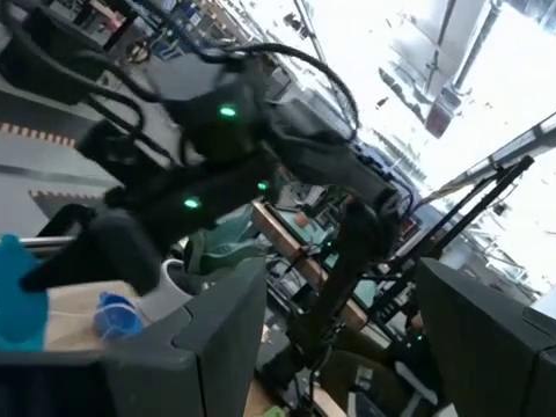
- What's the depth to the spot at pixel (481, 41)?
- ~2979 mm.
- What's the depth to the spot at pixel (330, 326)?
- ~657 mm.
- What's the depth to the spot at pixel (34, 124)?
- ~2770 mm.
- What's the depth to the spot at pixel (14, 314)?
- ~281 mm.
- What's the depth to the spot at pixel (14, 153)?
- ~2334 mm.
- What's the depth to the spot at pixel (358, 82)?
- ~4993 mm.
